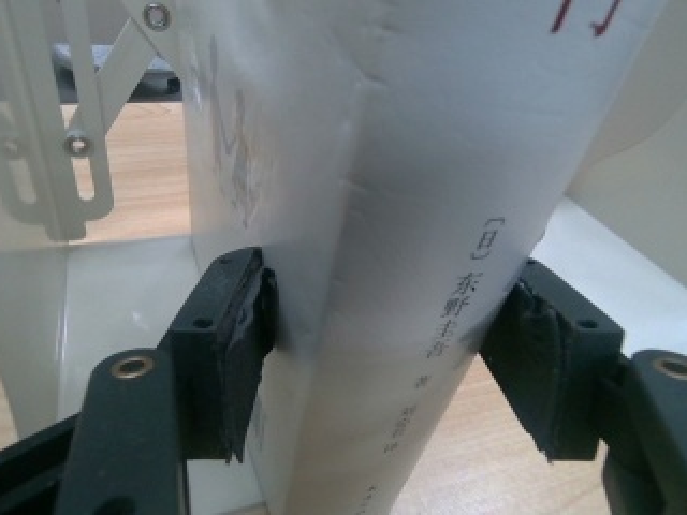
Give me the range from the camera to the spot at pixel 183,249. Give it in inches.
Roughly 8.7 in.
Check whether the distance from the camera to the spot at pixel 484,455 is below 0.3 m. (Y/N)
Y.
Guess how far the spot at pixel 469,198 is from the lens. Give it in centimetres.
Roughly 6.2 cm.
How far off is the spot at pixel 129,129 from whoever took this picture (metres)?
Roughly 0.302 m.
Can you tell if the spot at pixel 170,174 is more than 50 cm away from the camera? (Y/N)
N.
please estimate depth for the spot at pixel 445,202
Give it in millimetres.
Roughly 62 mm.
